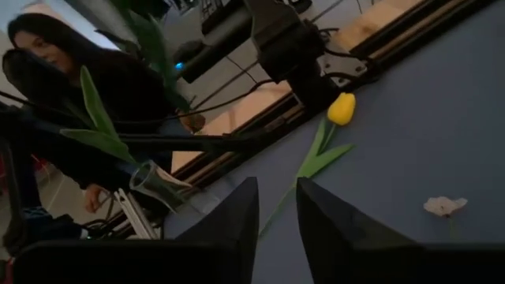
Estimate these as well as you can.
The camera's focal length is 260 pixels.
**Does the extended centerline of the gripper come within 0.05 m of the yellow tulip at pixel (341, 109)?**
nope

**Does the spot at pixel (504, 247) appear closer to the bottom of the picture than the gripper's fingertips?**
yep

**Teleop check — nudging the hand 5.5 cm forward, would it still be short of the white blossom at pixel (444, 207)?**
yep

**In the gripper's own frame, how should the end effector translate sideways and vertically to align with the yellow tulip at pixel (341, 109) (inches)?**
right: 4.2 in, down: 1.0 in

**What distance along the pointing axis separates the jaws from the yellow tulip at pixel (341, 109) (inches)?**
approximately 9.8 in

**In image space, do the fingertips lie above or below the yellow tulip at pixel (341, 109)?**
below

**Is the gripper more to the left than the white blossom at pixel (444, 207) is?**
yep

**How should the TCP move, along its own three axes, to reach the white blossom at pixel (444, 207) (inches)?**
right: 6.5 in, down: 3.2 in, forward: 4.1 in

